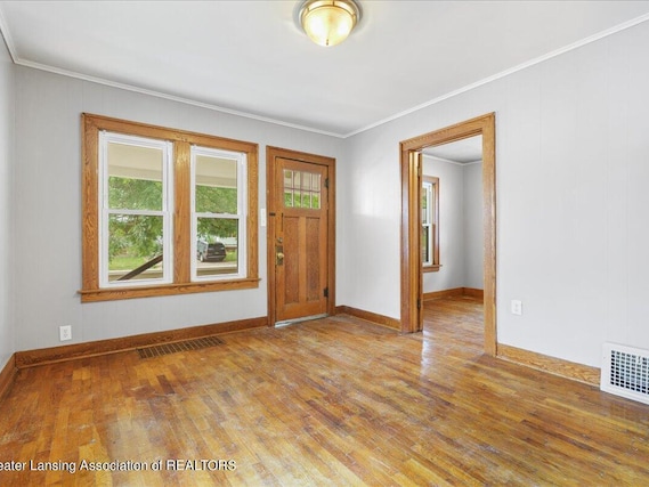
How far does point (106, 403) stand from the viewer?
7.42ft

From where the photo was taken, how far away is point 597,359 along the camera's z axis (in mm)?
2679

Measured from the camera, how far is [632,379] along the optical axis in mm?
2465

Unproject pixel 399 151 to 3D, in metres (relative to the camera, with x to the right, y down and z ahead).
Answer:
(0.93, -1.15, 4.24)

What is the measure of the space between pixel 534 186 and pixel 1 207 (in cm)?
436

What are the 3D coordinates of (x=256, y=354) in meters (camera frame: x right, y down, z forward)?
(-0.68, 1.10, 3.31)

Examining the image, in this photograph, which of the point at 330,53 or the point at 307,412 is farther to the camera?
the point at 330,53

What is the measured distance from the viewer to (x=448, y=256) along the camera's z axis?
259 inches

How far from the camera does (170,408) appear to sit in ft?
7.24

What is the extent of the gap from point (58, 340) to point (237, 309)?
5.82ft

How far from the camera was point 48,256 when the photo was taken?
2.97 metres

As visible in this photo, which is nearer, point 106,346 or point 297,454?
point 297,454

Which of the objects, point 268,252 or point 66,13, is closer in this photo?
point 66,13

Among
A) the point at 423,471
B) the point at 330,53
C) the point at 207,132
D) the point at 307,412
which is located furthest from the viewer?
the point at 207,132

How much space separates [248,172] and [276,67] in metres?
1.46

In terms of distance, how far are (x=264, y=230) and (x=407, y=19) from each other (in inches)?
108

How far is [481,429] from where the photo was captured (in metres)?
2.04

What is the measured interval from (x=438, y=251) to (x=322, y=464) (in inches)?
206

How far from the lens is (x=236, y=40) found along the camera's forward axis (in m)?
2.60

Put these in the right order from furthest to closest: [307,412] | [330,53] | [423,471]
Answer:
[330,53], [307,412], [423,471]

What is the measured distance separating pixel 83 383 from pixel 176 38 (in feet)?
9.12

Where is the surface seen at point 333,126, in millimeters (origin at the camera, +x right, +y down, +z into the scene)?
(118, -1634, 4689)

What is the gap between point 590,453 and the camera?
1839 mm
